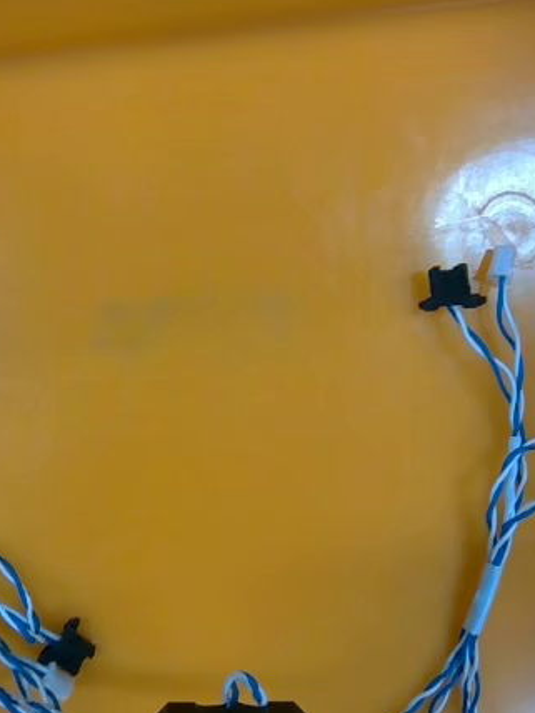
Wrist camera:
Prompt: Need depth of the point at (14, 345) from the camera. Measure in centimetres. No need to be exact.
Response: The camera is 16 cm from the point at (14, 345).

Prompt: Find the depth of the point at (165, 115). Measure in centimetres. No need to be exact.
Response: Looks like 16 cm.

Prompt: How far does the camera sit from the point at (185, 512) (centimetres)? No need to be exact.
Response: Approximately 16 cm.

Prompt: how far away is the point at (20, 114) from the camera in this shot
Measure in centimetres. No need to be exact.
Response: About 16 cm from the camera.

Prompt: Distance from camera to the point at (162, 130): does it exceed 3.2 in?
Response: yes

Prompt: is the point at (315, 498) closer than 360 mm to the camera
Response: yes

